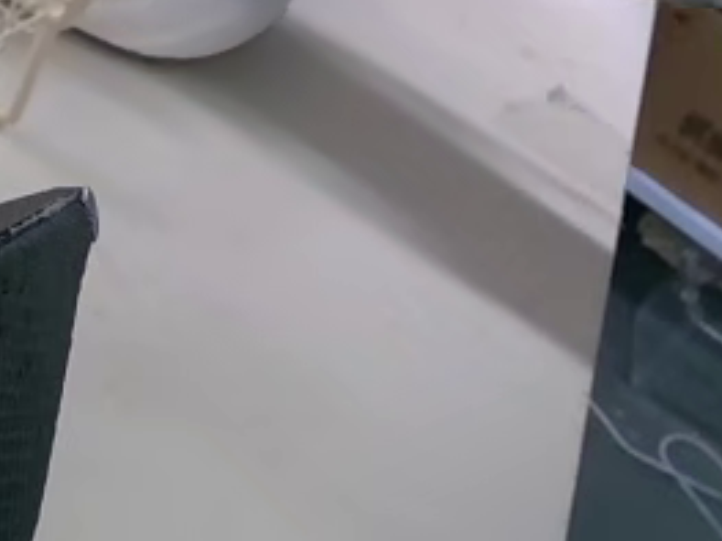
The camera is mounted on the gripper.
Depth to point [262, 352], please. 10.3 inches
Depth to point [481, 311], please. 12.5 inches
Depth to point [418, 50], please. 16.2 inches
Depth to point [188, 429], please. 9.2 inches
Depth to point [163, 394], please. 9.3 inches
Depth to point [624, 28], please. 21.7 inches
